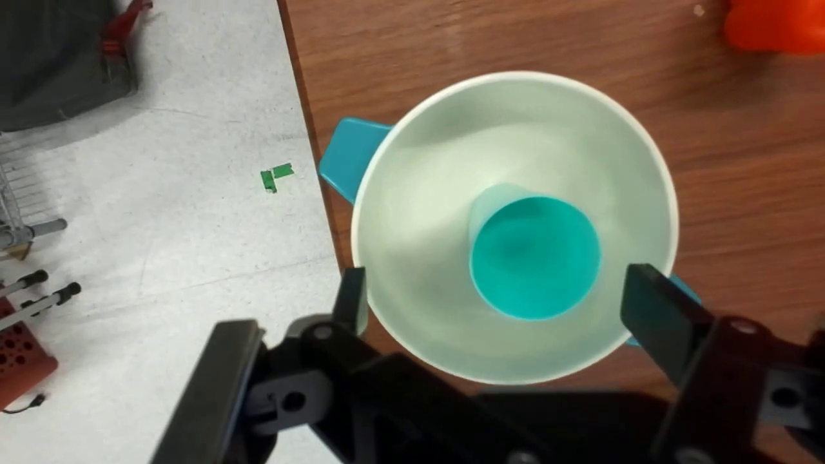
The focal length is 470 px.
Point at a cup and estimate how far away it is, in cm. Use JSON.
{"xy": [534, 258], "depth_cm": 18.3}
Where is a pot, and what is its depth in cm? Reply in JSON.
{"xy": [419, 212], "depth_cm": 24.1}
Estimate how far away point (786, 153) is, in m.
0.23
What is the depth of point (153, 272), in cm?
107.3
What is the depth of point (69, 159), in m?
1.03
